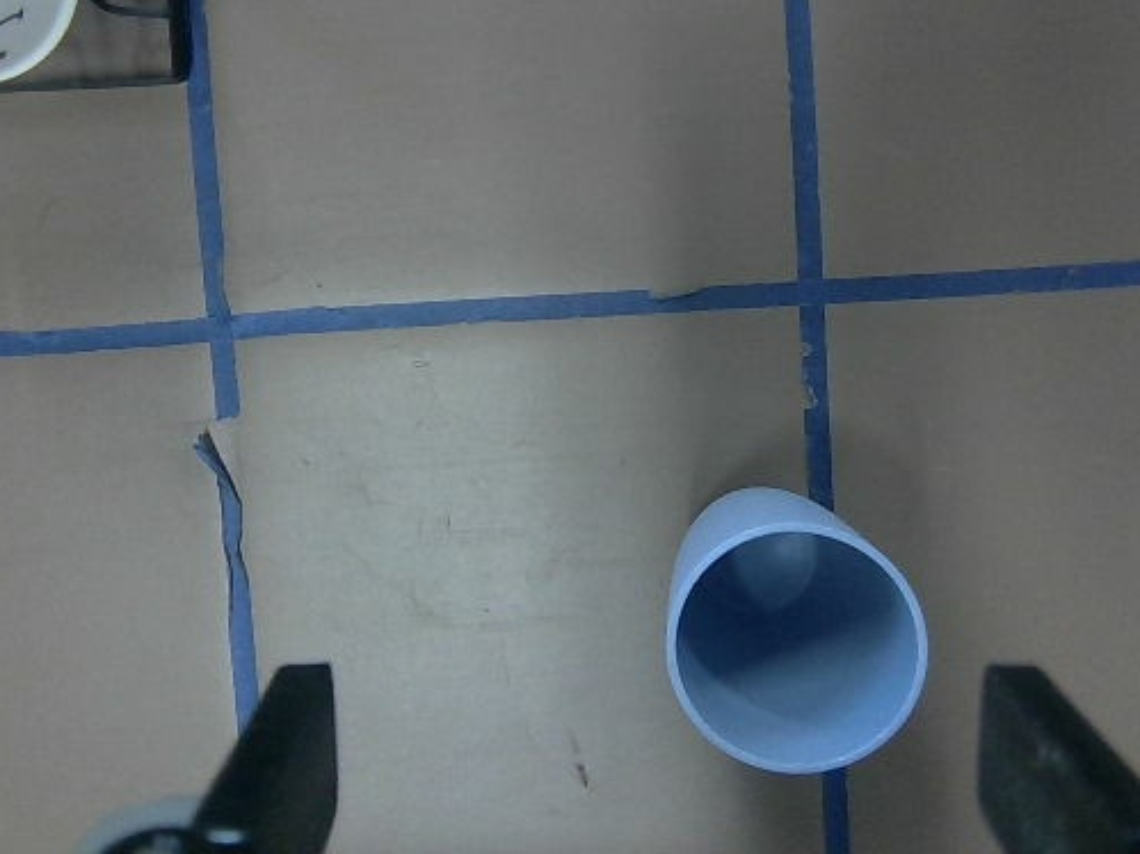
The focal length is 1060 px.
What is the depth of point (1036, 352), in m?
0.420
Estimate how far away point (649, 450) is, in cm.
43.0
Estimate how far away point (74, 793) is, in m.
0.449
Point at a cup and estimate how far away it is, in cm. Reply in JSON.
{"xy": [798, 631], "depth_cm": 41.2}
